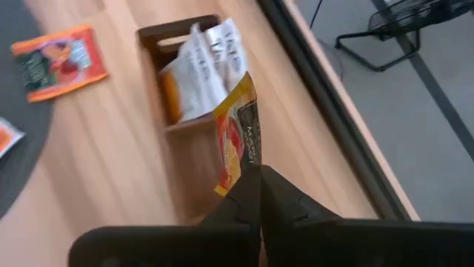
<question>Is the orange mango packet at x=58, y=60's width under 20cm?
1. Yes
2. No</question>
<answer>1.</answer>
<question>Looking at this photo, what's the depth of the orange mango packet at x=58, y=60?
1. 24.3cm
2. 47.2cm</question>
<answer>1.</answer>
